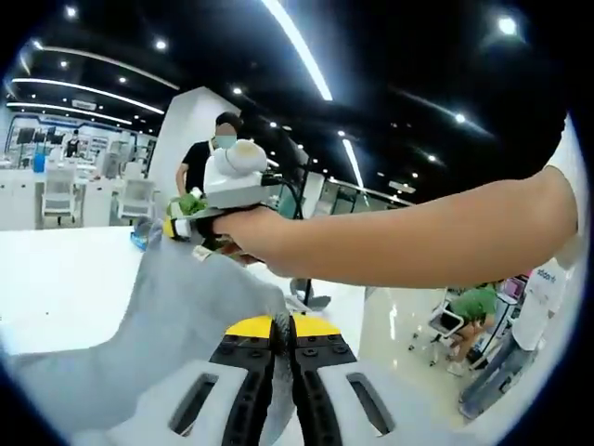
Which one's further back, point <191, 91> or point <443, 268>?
Point <191, 91>
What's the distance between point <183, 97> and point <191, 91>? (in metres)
0.30 m
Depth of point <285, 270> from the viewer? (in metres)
0.18 m
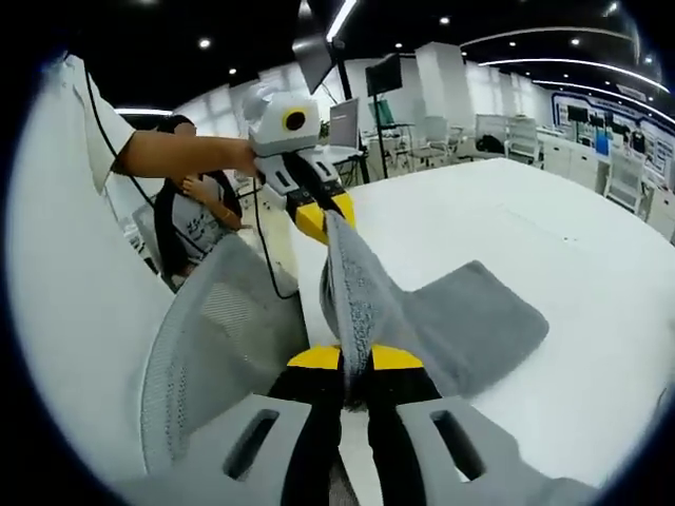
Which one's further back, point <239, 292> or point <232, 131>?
Point <232, 131>
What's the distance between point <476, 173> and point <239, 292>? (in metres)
0.97 m
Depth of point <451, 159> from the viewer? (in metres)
3.28 m
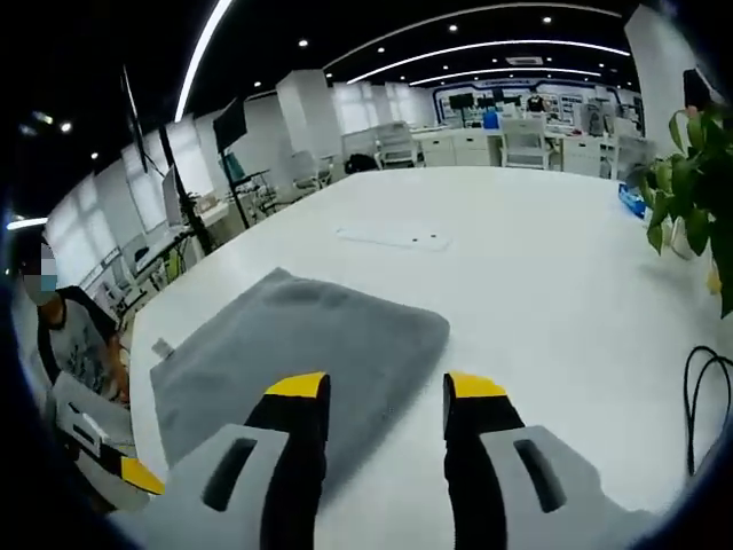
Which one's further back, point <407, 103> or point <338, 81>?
Point <407, 103>
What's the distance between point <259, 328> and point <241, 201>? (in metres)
2.19 m
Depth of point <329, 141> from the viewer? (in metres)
4.22 m
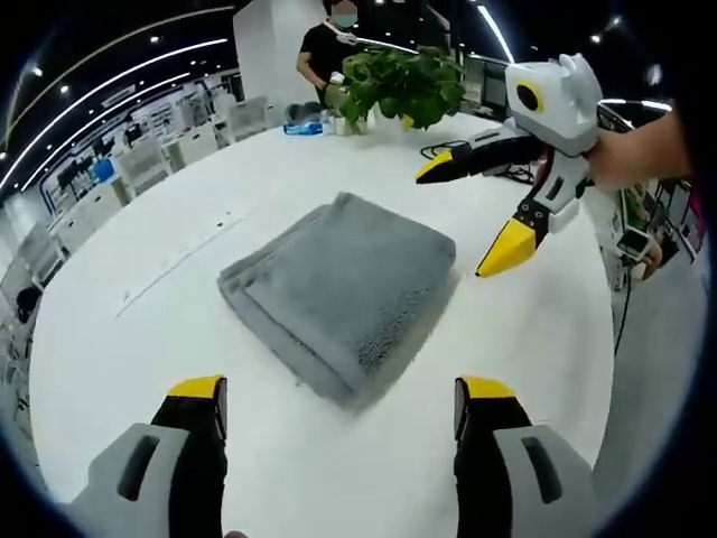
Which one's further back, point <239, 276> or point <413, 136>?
Point <413, 136>
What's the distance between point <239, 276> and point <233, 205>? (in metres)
0.24 m
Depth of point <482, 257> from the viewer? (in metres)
0.26 m
